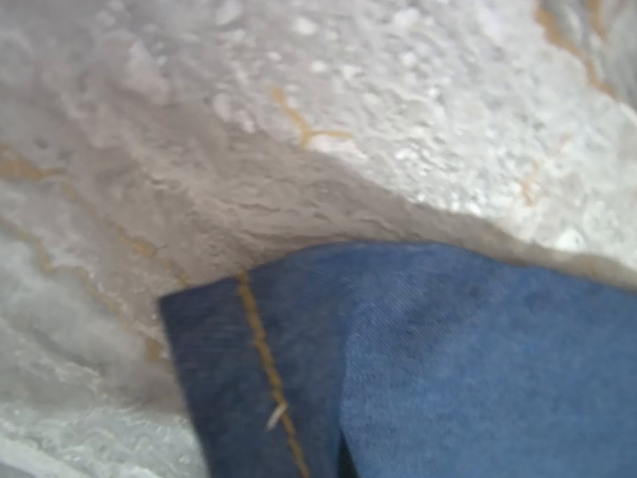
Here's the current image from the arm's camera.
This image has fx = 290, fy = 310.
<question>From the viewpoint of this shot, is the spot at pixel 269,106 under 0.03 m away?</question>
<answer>no</answer>
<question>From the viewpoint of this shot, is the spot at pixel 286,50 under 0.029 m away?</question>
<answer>no</answer>
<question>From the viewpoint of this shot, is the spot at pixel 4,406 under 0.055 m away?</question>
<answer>no</answer>
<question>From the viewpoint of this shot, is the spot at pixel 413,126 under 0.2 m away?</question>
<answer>yes</answer>
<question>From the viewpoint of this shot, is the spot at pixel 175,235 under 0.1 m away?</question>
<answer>yes</answer>
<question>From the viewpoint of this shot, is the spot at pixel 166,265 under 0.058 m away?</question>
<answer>no</answer>
